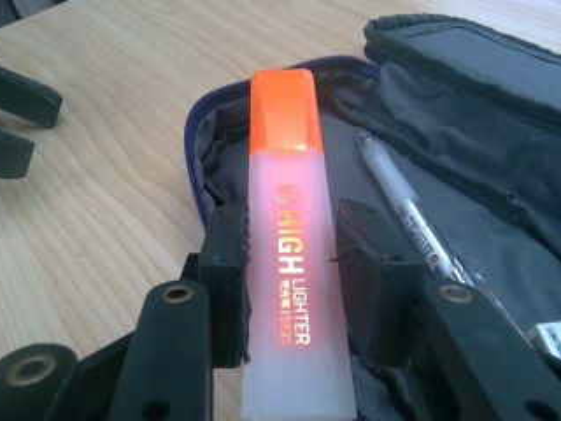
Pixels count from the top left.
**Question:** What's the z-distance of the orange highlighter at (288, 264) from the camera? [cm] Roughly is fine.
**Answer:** Around 9 cm.

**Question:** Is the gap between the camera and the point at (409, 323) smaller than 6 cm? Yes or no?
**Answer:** No

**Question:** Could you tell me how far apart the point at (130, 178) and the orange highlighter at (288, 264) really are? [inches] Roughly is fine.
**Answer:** They're about 6 in apart.

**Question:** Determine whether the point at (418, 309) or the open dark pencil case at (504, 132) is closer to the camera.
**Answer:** The point at (418, 309) is closer.

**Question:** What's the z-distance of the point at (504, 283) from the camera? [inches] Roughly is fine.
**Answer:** It's 6 in away.

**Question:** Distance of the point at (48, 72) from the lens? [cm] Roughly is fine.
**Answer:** About 28 cm from the camera.

